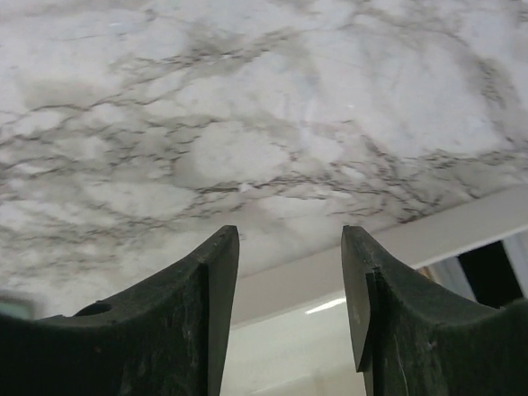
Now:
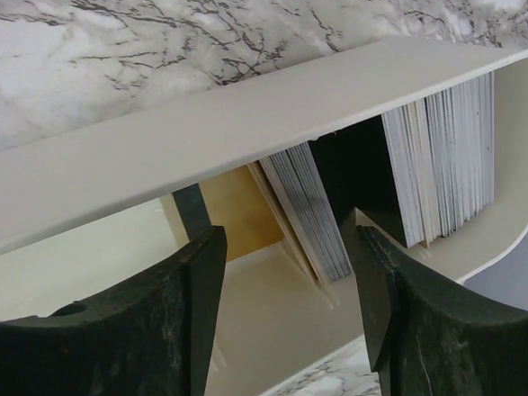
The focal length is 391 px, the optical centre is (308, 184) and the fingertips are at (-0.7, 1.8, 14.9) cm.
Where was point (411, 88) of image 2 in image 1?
[520, 222]
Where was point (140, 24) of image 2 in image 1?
[361, 195]
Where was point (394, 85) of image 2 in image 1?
[507, 223]
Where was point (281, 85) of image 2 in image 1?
[437, 221]
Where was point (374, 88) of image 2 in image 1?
[495, 226]
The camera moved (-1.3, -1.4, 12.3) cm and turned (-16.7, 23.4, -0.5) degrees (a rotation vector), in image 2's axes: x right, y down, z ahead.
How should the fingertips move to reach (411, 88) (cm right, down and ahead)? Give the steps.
Same point in image 1: (520, 222)
Lens distortion: small
Without the rotation = (520, 222) rotated by (16.7, -23.4, 0.5) degrees = (343, 109)
Disparity in x = 343 - 411 = -68 px
Pixels from centre = 343 - 308 = 35 px
Depth = (focal length × move right - pixels from centre × move ahead) / disparity = (391 × (-1.3) - 35 × 12.3) / (-68) = (-508.3 - 430.5) / (-68) = -938.8 / (-68) = 13.8 cm
Right of the camera = (x - centre x) × depth / focal length = (411 - 308) × 13.8 / 391 = 3.6 cm
Down from the camera = (y - centre y) × depth / focal length = (88 - 184) × 13.8 / 391 = -3.4 cm
From the fingertips = (right, down, depth) - fingertips = (3.6, -3.4, 13.8) - (-0.7, 1.8, 14.9) = (4.3, -5.2, -1.1) cm
Between the fingers? no
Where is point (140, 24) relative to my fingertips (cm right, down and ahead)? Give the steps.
Same point in image 1: (361, 195)
Lens distortion: small
Without the rotation = (361, 195) rotated by (16.7, -23.4, 0.5) degrees = (196, 75)
Disparity in x = 196 - 140 = 56 px
Pixels from centre = 196 - 308 = -112 px
Depth = (focal length × move right - pixels from centre × move ahead) / disparity = (391 × (-1.3) - (-112) × 12.3) / 56 = (-508.3 - (-1377.6)) / 56 = 869.3 / 56 = 15.5 cm
Right of the camera = (x - centre x) × depth / focal length = (140 - 308) × 15.5 / 391 = -6.7 cm
Down from the camera = (y - centre y) × depth / focal length = (24 - 184) × 15.5 / 391 = -6.3 cm
From the fingertips = (right, down, depth) - fingertips = (-6.7, -6.3, 15.5) - (-0.7, 1.8, 14.9) = (-6.0, -8.1, 0.6) cm
Between the fingers? no
